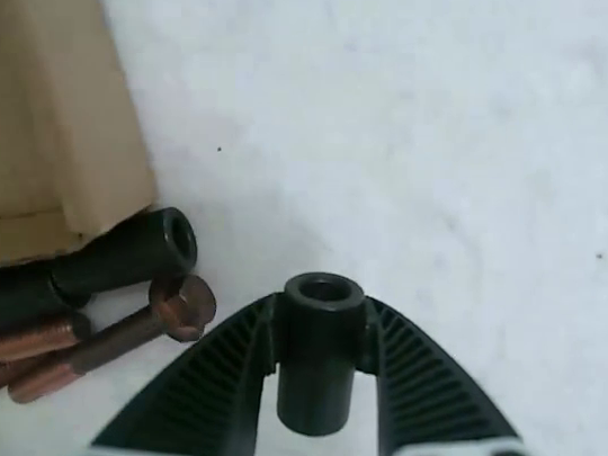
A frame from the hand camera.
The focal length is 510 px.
Tell me how far into the scene the long dark sleeve near [124, 256] sits, measured from the camera. Answer in mm.

133

Tell me how far into the scene the box wall near [68, 110] sits, measured from the camera. Answer in mm.

112

Tell me how far into the scene the copper bolt near [180, 304] sits, measured from the camera. Answer in mm.

138

